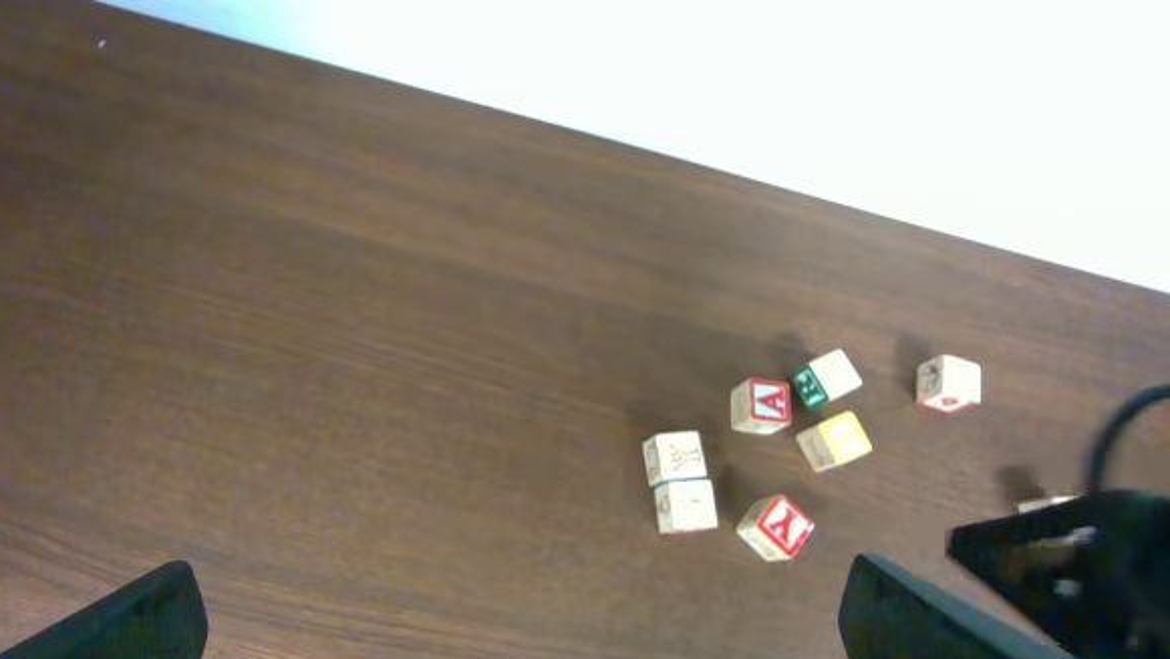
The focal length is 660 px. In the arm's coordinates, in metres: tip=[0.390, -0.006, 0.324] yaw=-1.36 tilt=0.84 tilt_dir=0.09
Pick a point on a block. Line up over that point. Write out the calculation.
Block: at (832, 442)
Where the gripper would land: (448, 616)
Gap right in the picture: about 0.255 m
Gap up in the picture: about 0.114 m
Picture right, in the arm's axes = (cos(yaw), sin(yaw)) = (cos(-1.36), sin(-1.36)) = (0.209, -0.978)
Picture up, in the arm's axes = (-sin(yaw), cos(yaw)) = (0.978, 0.209)
Move = gap right * picture right + gap up * picture up = 0.255 * (0.209, -0.978) + 0.114 * (0.978, 0.209) = (0.165, -0.226) m
Goal = tip + move = (0.390, -0.006) + (0.165, -0.226) = (0.555, -0.232) m
Distance to move = sqrt(0.165^2 + (-0.226)^2) = 0.280 m
Lined up already (within 0.02 m)? 0.280 >= 0.02, so no
